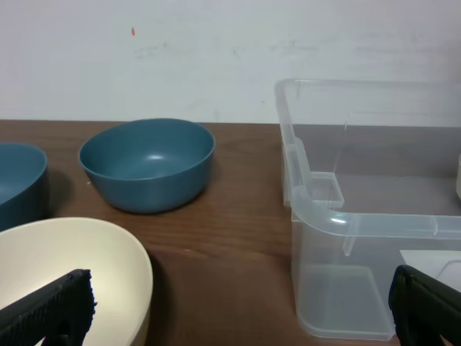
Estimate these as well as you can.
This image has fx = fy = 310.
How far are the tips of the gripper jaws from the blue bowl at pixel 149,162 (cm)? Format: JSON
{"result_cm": 39.5}

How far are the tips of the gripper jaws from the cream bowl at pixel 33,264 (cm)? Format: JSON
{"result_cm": 24.8}

